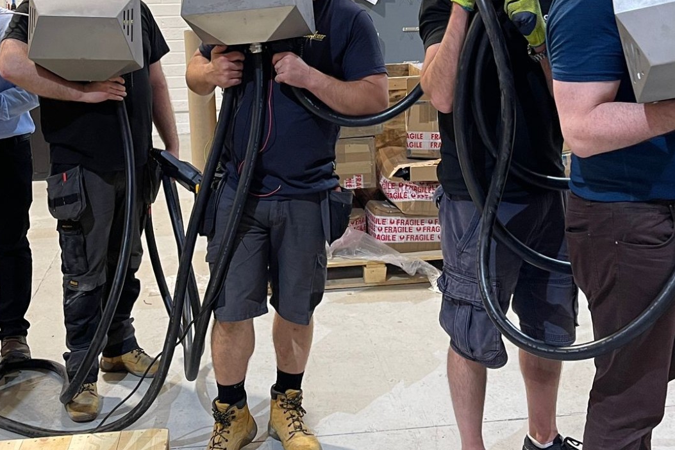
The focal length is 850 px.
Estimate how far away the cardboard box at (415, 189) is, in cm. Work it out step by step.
Endpoints: (404, 148), (404, 213)
Physical size: about 29.0 cm
Apparent size = 213 - 148 = 65 px
Distance = focal length * physical size / apparent size = 850 * 29.0 / 65 = 379.2 cm
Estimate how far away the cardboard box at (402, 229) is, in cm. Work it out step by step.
Endpoints: (366, 220), (440, 236)
Physical size: about 33.6 cm
Apparent size = sqrt((440 - 366)^2 + (236 - 220)^2) = 76 px
Distance = focal length * physical size / apparent size = 850 * 33.6 / 76 = 375.8 cm
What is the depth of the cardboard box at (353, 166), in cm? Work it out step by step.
Endpoints: (356, 137), (355, 189)
Physical size: about 24.2 cm
Apparent size = sqrt((356 - 355)^2 + (189 - 137)^2) = 52 px
Distance = focal length * physical size / apparent size = 850 * 24.2 / 52 = 395.6 cm
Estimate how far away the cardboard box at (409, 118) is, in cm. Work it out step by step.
Endpoints: (418, 62), (419, 151)
Physical size: about 41.3 cm
Apparent size = sqrt((419 - 418)^2 + (151 - 62)^2) = 89 px
Distance = focal length * physical size / apparent size = 850 * 41.3 / 89 = 394.4 cm
